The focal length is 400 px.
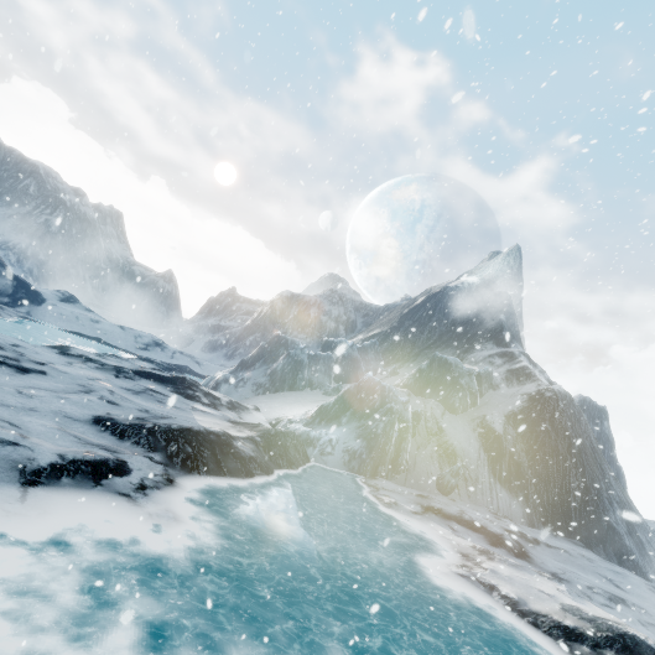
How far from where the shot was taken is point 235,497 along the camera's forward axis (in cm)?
1166

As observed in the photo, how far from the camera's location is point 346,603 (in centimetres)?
787

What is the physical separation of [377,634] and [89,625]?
16.2ft

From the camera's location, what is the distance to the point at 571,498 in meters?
25.5

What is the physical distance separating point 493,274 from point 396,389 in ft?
119

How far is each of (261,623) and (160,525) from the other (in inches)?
114

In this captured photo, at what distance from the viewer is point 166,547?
24.0 ft

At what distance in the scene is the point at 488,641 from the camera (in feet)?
27.5

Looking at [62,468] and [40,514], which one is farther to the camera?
[62,468]

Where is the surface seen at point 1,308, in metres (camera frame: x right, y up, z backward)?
(-31.80, 1.63, -39.46)

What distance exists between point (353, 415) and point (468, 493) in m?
8.45

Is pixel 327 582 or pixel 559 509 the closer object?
pixel 327 582

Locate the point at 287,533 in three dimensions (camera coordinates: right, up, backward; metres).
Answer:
(-1.06, -5.66, -10.59)

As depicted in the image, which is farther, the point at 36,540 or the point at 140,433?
the point at 140,433

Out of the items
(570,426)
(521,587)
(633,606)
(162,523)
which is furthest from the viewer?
(570,426)

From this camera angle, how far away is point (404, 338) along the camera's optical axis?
4905 centimetres

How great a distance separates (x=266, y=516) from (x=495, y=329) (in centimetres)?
4055

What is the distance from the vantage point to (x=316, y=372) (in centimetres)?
3982

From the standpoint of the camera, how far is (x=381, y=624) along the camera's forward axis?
7.56 m

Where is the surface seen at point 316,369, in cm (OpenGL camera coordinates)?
(-104, -445, -4001)

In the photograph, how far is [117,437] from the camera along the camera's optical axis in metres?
11.9

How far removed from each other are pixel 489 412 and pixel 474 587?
21.6 meters

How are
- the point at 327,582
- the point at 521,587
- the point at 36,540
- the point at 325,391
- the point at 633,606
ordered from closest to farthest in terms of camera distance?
1. the point at 36,540
2. the point at 327,582
3. the point at 521,587
4. the point at 633,606
5. the point at 325,391
